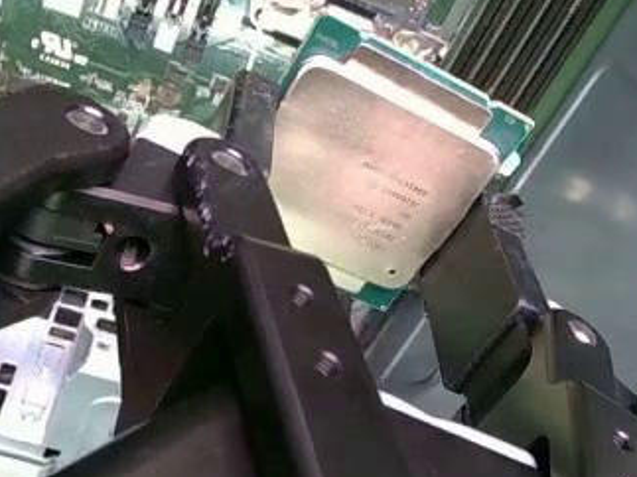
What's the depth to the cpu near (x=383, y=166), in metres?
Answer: 0.149 m, roughly.
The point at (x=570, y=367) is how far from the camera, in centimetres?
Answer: 11.1 cm, roughly.
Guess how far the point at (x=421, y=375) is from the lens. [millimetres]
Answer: Somewhere near 343 mm.
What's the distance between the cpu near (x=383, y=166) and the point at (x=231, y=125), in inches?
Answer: Roughly 1.3 in.
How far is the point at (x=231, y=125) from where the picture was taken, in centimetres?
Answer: 13.0 cm, roughly.
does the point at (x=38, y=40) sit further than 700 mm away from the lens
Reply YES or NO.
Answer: NO
